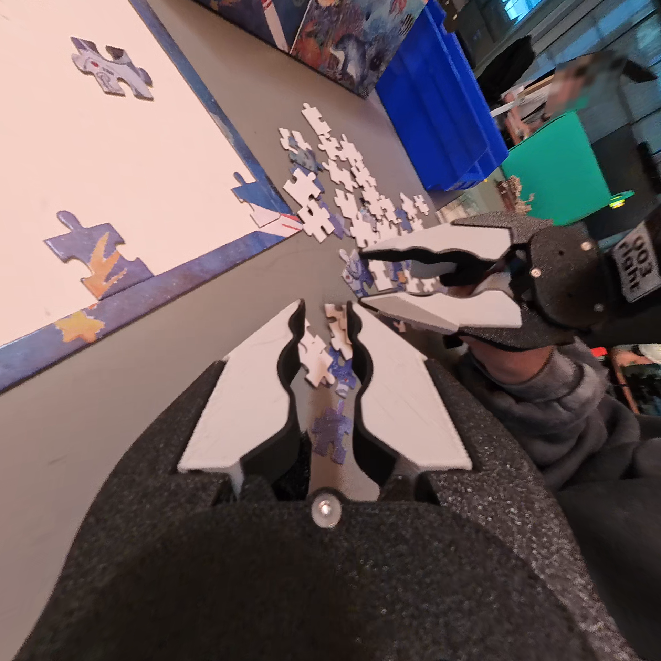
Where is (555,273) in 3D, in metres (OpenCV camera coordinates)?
(0.145, -0.037, 0.179)

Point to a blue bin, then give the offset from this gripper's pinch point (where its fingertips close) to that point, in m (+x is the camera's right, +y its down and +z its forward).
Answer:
(440, 107), offset (0.159, -0.307, 0.247)

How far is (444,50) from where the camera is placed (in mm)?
372

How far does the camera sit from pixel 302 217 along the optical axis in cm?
23.3

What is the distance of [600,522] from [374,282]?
11.30 inches

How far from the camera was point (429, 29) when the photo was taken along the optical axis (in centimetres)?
37.1

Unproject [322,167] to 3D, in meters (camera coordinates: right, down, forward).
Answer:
(-0.008, -0.161, 0.274)

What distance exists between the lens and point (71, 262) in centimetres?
12.3

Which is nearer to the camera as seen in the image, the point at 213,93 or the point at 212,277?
the point at 212,277

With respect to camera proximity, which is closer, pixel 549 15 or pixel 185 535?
pixel 185 535

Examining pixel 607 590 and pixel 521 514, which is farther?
pixel 607 590

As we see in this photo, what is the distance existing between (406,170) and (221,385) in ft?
1.515

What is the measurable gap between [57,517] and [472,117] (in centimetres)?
54.2

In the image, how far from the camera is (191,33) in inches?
8.40

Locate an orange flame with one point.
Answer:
(96, 257)

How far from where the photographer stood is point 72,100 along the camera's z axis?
0.142 m

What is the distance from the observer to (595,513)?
0.804 ft

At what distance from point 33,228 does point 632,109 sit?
24.120 ft

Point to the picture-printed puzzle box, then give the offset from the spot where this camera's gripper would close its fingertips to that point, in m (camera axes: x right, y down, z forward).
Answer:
[322, 35], offset (-0.009, -0.304, 0.147)

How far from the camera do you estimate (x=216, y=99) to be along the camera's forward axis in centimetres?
21.0
